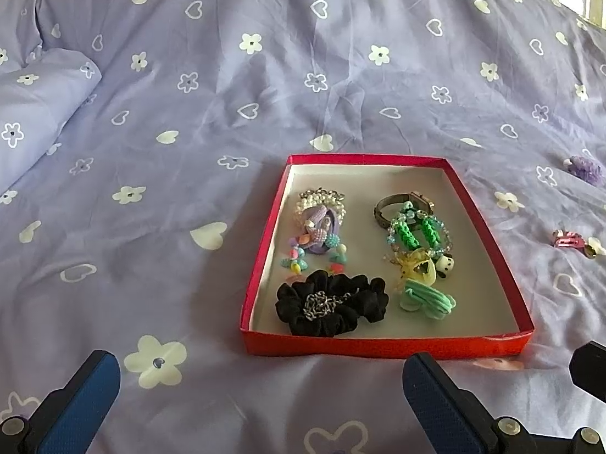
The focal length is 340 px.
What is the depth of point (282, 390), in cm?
19.4
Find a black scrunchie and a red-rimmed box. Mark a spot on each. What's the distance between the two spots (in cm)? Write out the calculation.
Black scrunchie: pixel (333, 301), depth ~ 24.4 cm
Red-rimmed box: pixel (489, 323), depth ~ 21.7 cm
Gap across the image ~ 12.6 cm
Depth gap = 24.4 - 21.7 = 2.7 cm
Distance = sqrt(gap across the image**2 + depth gap**2) = sqrt(12.6**2 + 2.7**2) = 12.9 cm
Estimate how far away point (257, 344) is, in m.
0.22
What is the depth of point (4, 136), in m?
0.41
